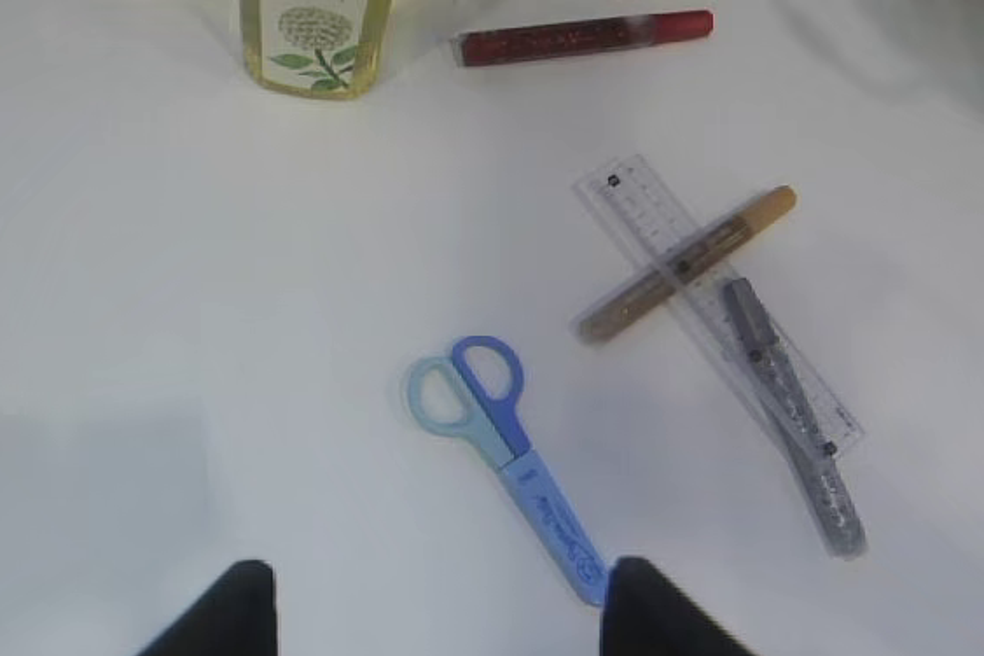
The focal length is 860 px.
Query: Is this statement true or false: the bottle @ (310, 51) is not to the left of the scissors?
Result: False
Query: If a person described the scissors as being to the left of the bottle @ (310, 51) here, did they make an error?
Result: Yes
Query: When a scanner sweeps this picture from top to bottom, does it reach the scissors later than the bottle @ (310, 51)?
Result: Yes
